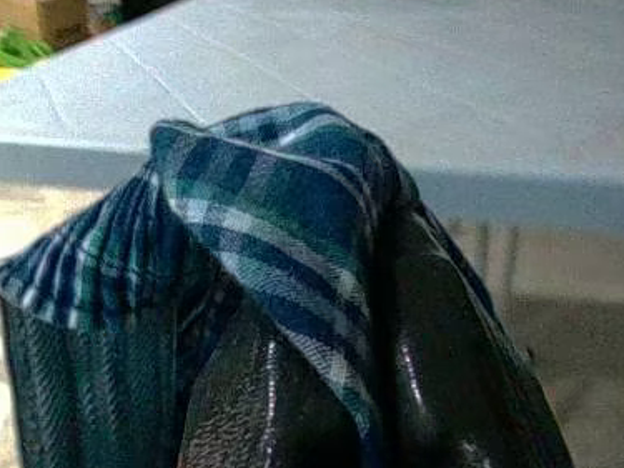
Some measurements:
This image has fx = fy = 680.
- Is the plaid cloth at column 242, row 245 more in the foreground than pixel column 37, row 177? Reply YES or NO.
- YES
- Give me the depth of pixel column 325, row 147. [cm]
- 8.3 cm
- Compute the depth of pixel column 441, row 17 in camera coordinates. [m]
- 0.924 m
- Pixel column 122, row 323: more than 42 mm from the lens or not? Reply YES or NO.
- YES
